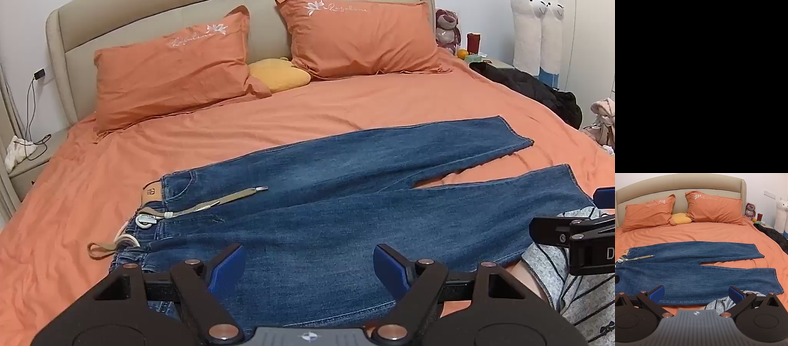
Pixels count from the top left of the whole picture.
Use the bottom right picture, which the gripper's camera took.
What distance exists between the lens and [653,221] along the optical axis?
88.9cm

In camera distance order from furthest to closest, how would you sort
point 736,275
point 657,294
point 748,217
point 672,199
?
point 748,217, point 672,199, point 736,275, point 657,294

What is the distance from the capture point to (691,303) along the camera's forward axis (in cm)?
31.9

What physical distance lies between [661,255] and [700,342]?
57.1cm

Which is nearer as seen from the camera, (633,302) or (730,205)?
(633,302)

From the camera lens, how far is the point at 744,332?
3.8 centimetres

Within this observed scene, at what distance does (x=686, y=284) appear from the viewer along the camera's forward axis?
1.325ft

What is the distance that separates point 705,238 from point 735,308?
67.7 cm

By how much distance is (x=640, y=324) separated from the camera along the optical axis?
0.131 ft

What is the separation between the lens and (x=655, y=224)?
0.90m

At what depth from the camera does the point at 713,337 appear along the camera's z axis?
0.04 meters

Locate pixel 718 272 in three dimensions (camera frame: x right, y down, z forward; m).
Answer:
(0.081, 0.061, 0.462)

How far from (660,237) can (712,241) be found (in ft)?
1.34

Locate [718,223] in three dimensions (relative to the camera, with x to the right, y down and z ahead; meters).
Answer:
(0.175, -0.377, 0.980)

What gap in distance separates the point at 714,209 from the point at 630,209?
3.305ft

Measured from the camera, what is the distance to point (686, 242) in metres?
0.64

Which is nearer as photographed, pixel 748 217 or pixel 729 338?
pixel 729 338
